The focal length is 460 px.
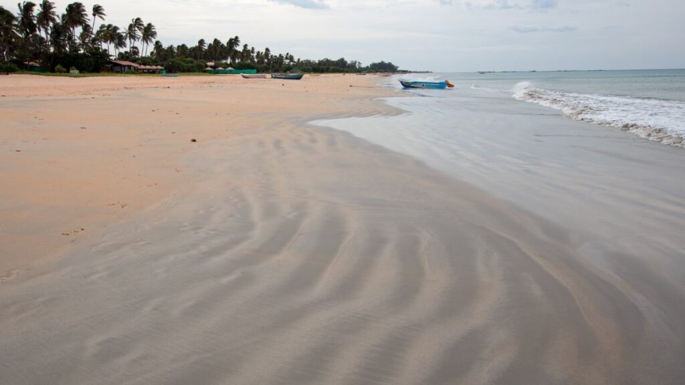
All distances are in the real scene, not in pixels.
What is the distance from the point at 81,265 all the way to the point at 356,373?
213 cm

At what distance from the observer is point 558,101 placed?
78.8 ft

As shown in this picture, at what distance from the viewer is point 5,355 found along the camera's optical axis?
2168mm

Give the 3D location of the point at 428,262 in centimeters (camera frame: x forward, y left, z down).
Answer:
(341, -63, 51)

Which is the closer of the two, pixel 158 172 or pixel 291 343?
pixel 291 343

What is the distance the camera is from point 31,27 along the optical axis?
203ft

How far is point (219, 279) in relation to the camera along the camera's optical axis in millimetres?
3010

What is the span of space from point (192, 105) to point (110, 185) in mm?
11298

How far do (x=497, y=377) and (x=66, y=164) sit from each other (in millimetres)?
5853

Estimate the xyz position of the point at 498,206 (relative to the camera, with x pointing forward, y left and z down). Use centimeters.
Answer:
(496, -167, 15)

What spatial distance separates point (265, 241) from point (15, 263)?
5.59 ft

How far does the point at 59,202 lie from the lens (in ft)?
14.5

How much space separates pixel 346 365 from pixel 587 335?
1.35 m

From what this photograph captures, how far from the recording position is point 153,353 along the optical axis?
2.20m

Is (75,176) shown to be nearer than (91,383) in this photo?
No

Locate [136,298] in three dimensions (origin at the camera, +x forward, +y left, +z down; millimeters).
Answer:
(2717, 1205, 621)

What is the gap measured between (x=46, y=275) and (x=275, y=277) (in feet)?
4.79

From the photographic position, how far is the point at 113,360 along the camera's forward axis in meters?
2.15

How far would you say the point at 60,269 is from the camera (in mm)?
3062

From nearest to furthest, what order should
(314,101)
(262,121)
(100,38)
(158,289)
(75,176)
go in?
1. (158,289)
2. (75,176)
3. (262,121)
4. (314,101)
5. (100,38)

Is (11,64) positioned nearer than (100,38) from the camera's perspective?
Yes

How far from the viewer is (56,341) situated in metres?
2.28

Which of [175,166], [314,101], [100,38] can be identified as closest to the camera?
[175,166]
